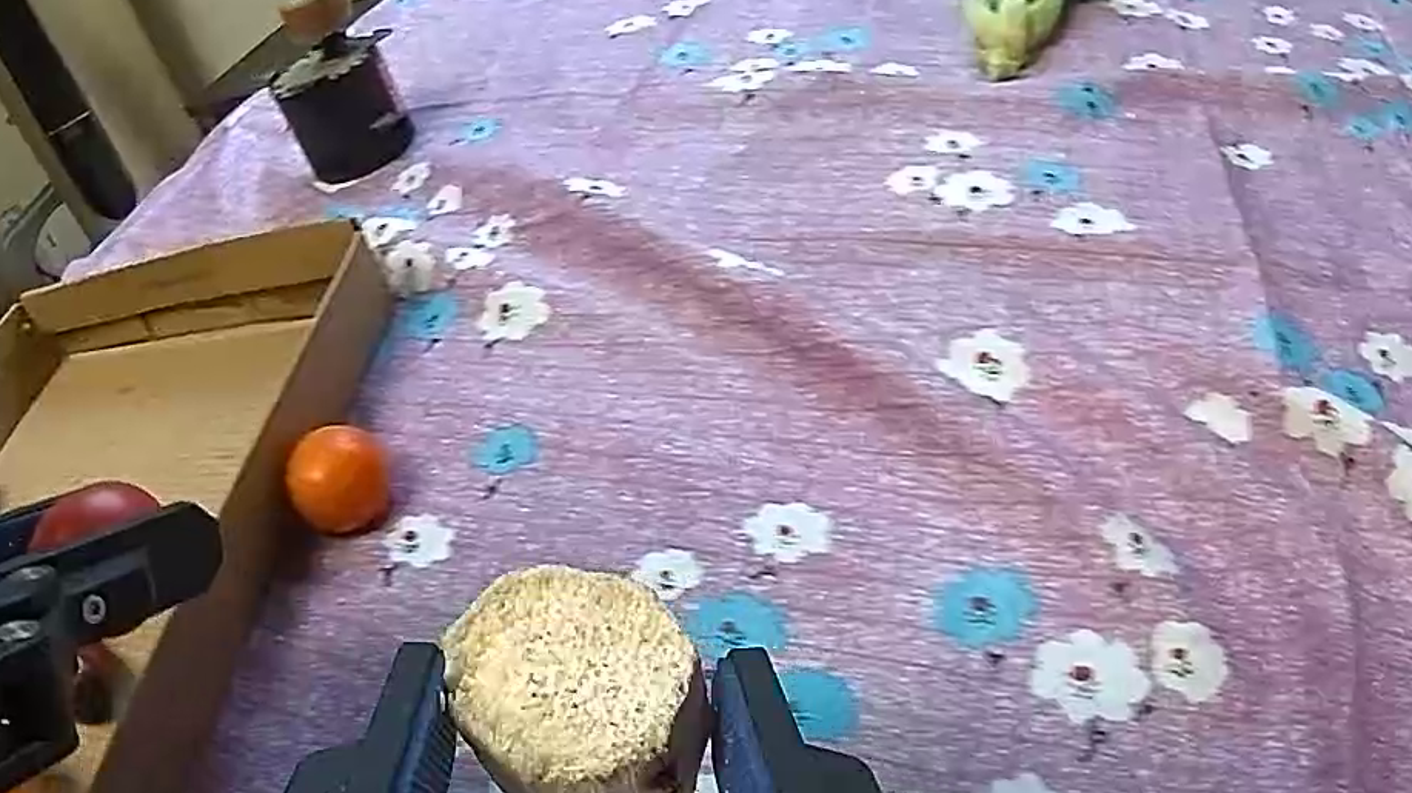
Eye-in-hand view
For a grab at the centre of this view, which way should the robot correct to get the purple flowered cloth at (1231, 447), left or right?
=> right
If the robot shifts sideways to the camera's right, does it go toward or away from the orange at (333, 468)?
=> away from
